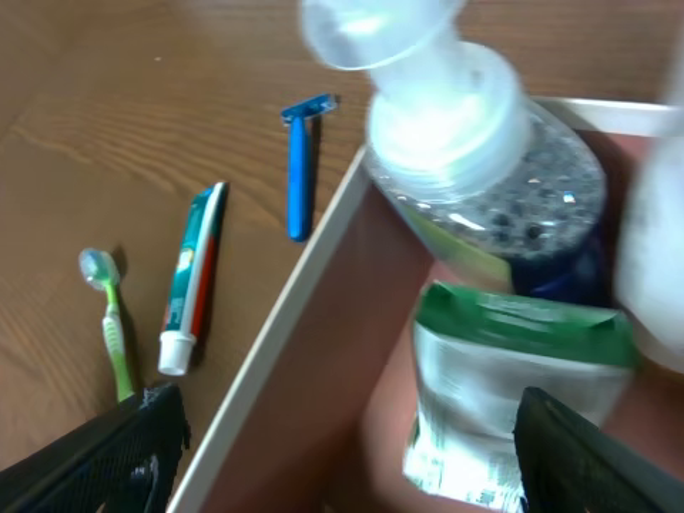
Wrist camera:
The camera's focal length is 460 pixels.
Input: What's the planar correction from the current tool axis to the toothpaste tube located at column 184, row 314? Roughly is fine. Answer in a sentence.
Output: The alignment correction needed for the toothpaste tube located at column 184, row 314 in the gripper's frame is 10 cm to the left and 8 cm down.
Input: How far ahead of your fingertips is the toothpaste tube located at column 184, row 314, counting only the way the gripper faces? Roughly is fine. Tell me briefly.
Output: 18 cm from the fingertips.
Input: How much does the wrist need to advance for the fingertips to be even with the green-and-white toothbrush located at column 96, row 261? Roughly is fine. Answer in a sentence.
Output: That'd be 26 cm.
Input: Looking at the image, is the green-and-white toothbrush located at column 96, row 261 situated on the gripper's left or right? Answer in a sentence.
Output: That's left.
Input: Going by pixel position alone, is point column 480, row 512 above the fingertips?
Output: No.
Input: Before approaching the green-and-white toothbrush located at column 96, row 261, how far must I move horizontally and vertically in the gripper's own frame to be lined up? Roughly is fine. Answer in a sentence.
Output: The alignment correction needed for the green-and-white toothbrush located at column 96, row 261 in the end effector's frame is 20 cm to the left and 9 cm down.
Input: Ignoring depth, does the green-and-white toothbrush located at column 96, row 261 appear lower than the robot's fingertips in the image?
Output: No.
